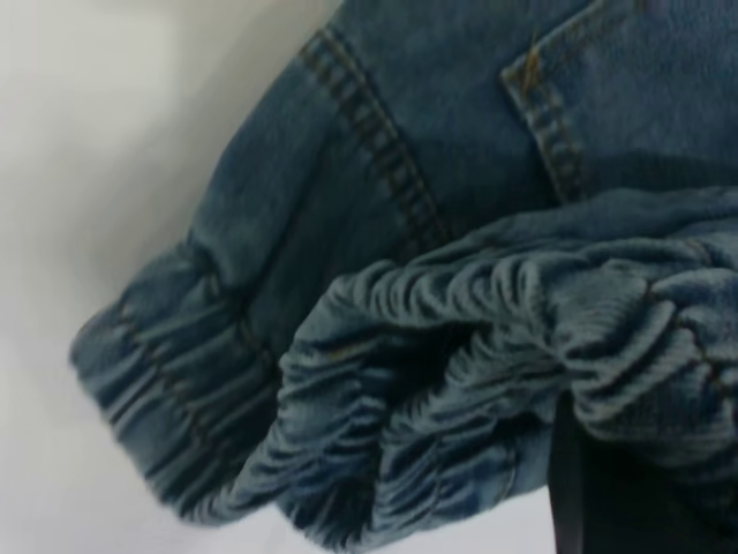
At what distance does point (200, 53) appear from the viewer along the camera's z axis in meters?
0.18

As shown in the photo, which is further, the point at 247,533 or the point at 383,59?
the point at 247,533

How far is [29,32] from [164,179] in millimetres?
46

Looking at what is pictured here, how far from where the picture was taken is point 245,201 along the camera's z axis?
17.5 centimetres

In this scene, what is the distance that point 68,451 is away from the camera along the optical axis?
20.8 centimetres

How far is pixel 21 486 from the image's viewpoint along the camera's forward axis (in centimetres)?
20.8

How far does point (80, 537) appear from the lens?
0.22 metres

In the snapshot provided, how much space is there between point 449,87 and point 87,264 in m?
0.11

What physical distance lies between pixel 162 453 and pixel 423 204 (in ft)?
0.30

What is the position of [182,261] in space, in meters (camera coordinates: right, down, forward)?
(-0.049, -0.006, 0.179)

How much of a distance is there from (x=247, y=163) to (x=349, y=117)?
1.11 inches

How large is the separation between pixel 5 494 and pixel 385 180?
14.4cm

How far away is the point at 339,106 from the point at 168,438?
0.306 feet

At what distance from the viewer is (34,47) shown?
0.17 metres

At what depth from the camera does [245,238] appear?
6.93 inches

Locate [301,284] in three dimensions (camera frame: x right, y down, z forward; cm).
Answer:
(-1.9, 0.0, 18.2)

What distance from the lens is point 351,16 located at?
0.17 m

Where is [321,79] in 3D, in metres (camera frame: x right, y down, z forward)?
(-0.014, -0.051, 0.176)

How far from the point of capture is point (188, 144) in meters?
0.19
